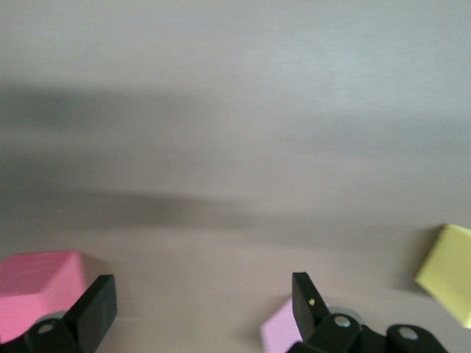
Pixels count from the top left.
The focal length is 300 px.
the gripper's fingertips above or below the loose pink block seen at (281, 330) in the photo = above
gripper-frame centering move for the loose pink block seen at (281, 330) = 6.4 centimeters right and 10.4 centimeters down
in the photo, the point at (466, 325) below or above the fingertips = below
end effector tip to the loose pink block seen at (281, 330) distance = 15.8 centimeters
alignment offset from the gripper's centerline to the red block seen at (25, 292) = 13.1 centimeters left and 3.4 centimeters down
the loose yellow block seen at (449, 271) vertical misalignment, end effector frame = 4.3 centimeters down
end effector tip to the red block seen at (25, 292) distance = 14.3 centimeters
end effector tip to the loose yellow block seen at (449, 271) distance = 23.2 centimeters
